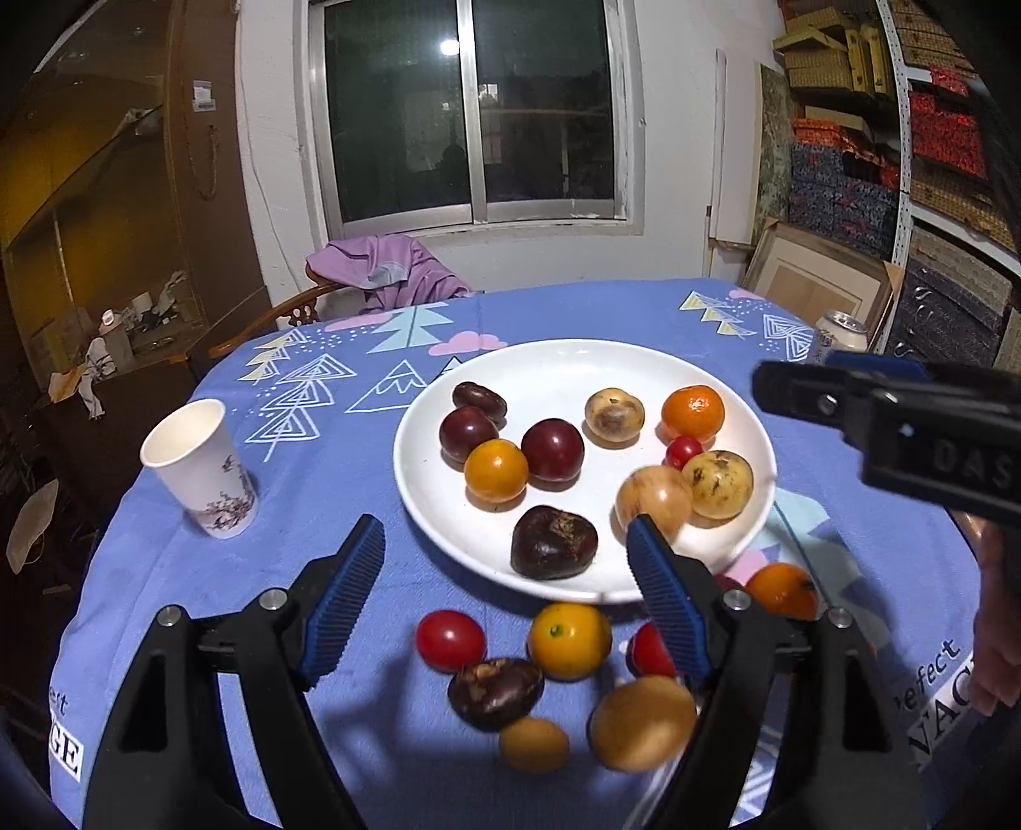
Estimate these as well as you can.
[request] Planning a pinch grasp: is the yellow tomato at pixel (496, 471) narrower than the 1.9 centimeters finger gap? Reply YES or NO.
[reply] NO.
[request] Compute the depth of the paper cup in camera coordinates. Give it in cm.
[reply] 18.9 centimeters.
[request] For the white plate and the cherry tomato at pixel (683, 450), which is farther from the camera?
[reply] The white plate.
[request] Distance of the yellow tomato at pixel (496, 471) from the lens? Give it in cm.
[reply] 22.1 centimeters.
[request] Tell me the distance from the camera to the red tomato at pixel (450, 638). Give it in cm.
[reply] 15.2 centimeters.
